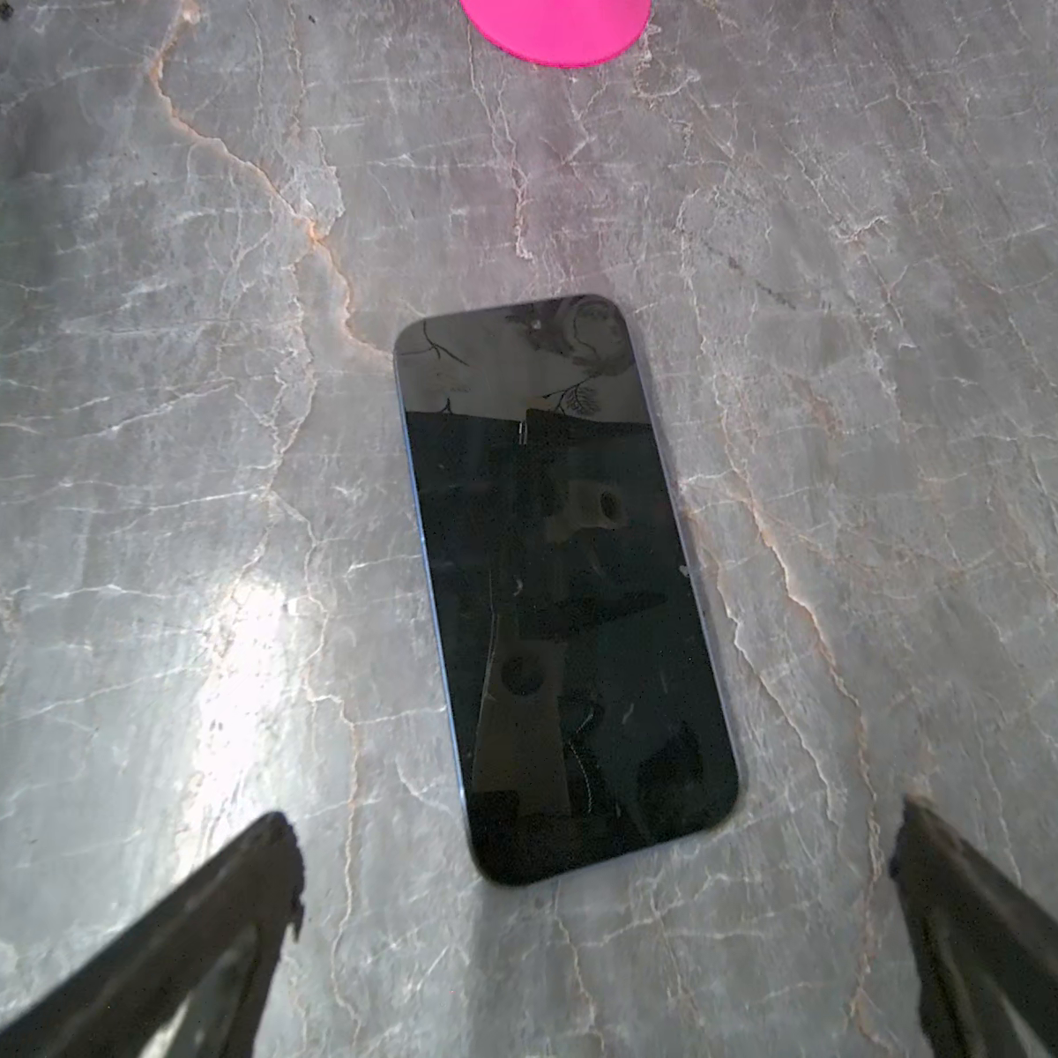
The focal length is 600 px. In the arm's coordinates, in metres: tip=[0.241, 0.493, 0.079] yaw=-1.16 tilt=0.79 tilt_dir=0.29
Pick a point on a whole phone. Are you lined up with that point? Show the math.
Whole phone: at (565, 587)
Spot straight below the gripper: (553, 798)
Error right in the picture ≈ 0.003 m
Error up in the picture ≈ 0.052 m
Picture right, in the arm's axes = (cos(yaw), sin(yaw)) = (cos(-1.16), sin(-1.16)) = (0.399, -0.917)
Picture up, in the arm's axes = (-sin(yaw), cos(yaw)) = (0.917, 0.399)
Move = error right * picture right + error up * picture up = 0.003 * (0.399, -0.917) + 0.052 * (0.917, 0.399) = (0.049, 0.018) m
Goal = tip + move = (0.241, 0.493) + (0.049, 0.018) = (0.290, 0.511) m
Length of the move = sqrt(0.049^2 + 0.018^2) = 0.052 m
Lined up (within 0.02 m)? 0.052 >= 0.02, so no
